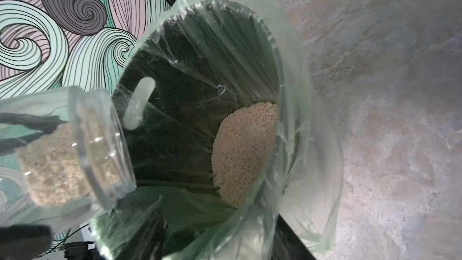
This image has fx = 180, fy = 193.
the jar at (39,163) lateral displacement from the gripper axis: 8 centimetres left.
TCP vertical move in camera frame for the jar at (39,163): Up.
the jar at (39,163) distance from viewpoint: 9 centimetres.
